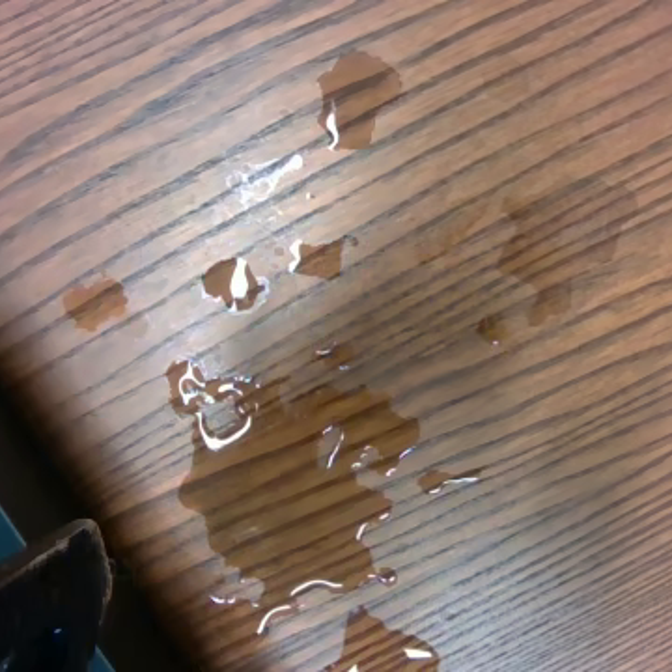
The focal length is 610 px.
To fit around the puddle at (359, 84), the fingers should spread 2.1 centimeters.
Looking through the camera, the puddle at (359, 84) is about 18.8 centimeters away.
